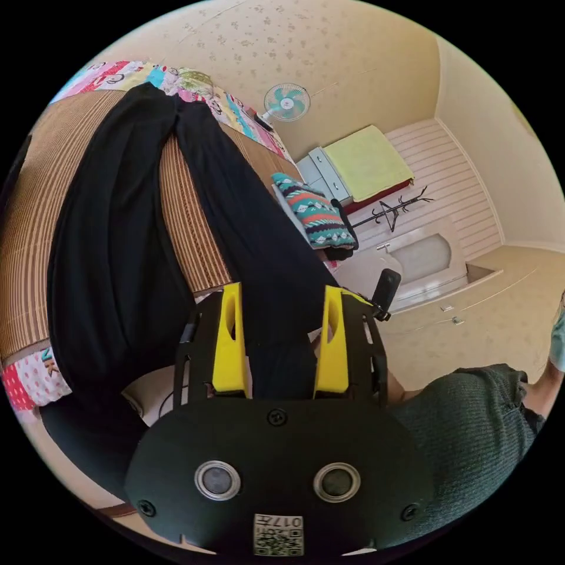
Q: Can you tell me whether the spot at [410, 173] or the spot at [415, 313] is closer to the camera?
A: The spot at [415, 313].
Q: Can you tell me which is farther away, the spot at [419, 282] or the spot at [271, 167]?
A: The spot at [419, 282].
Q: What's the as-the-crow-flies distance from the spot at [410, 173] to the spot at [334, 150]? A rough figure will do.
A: 3 feet.
